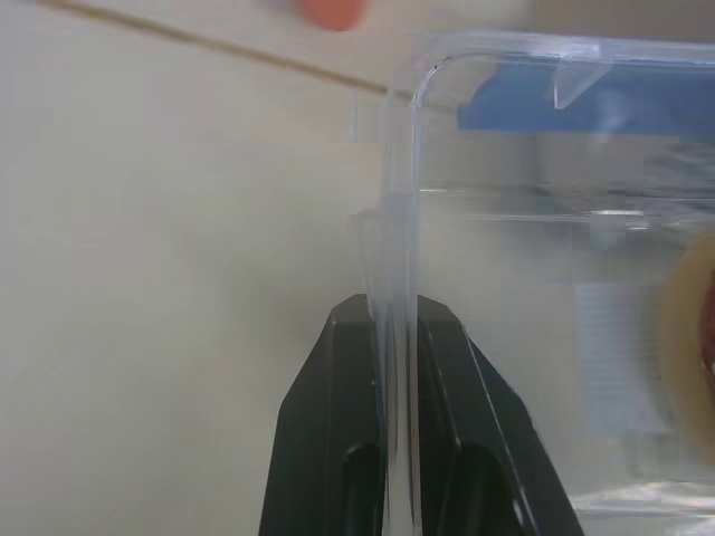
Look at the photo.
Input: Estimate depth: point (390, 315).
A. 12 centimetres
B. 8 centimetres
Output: B
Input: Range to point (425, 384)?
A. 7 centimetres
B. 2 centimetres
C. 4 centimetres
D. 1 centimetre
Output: A
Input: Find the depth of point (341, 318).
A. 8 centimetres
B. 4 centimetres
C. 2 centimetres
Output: A
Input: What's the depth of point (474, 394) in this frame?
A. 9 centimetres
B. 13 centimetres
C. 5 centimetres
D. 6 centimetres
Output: D
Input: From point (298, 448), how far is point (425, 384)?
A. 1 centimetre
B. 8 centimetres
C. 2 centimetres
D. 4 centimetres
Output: C
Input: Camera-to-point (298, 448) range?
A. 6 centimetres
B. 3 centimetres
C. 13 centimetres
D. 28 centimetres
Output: A
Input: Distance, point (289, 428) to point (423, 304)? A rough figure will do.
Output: 3 centimetres
